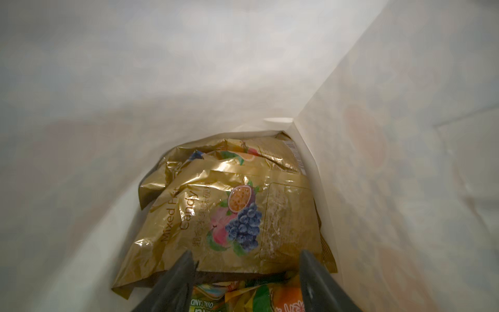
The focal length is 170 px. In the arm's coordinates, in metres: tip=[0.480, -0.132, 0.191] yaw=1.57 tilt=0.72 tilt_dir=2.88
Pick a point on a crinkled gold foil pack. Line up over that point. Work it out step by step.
Crinkled gold foil pack: at (229, 216)
Spot straight below the gripper: (224, 229)
Error right in the picture ~ 0.005 m
Error up in the picture ~ 0.013 m
Picture right, in the arm's axes = (cos(yaw), sin(yaw)) = (cos(1.57), sin(1.57)) = (0.001, 1.000)
Picture up, in the arm's axes = (-sin(yaw), cos(yaw)) = (-1.000, 0.001)
Move = error right * picture right + error up * picture up = 0.005 * (0.001, 1.000) + 0.013 * (-1.000, 0.001) = (-0.013, 0.005) m
Target = tip + move = (0.480, -0.132) + (-0.013, 0.005) = (0.467, -0.127) m
Length of the move = sqrt((-0.013)**2 + 0.005**2) = 0.014 m
Lined up already (within 0.02 m)? 0.014 < 0.02, so yes
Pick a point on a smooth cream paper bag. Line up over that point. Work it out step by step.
Smooth cream paper bag: at (351, 135)
Spot straight below the gripper: (224, 229)
Error right in the picture ~ 0.098 m
Error up in the picture ~ 0.079 m
Picture right, in the arm's axes = (cos(yaw), sin(yaw)) = (cos(1.57), sin(1.57)) = (0.001, 1.000)
Picture up, in the arm's axes = (-sin(yaw), cos(yaw)) = (-1.000, 0.001)
Move = error right * picture right + error up * picture up = 0.098 * (0.001, 1.000) + 0.079 * (-1.000, 0.001) = (-0.079, 0.098) m
Target = tip + move = (0.480, -0.132) + (-0.079, 0.098) = (0.401, -0.034) m
Length of the move = sqrt((-0.079)**2 + 0.098**2) = 0.126 m
Lined up already (within 0.02 m)? 0.126 >= 0.02, so no
